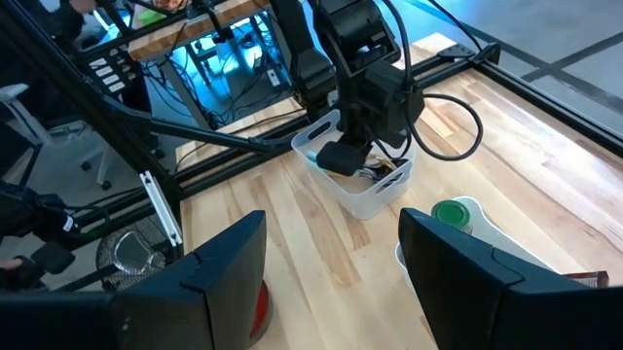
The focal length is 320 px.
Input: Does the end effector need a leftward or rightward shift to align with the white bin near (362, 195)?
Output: right
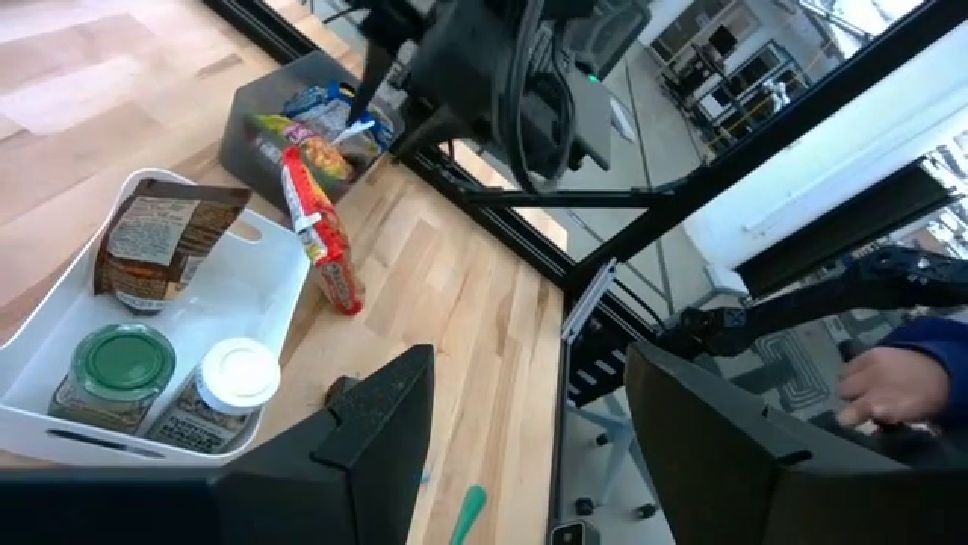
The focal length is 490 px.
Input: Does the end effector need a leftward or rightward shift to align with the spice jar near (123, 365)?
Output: left
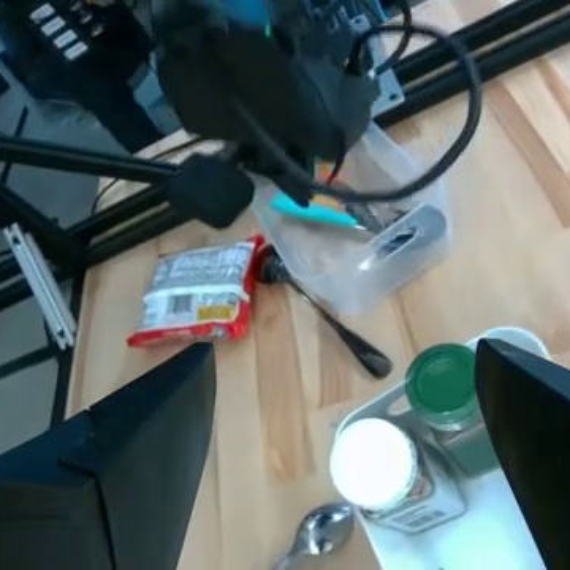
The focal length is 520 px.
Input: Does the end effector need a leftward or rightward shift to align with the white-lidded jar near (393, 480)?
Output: right
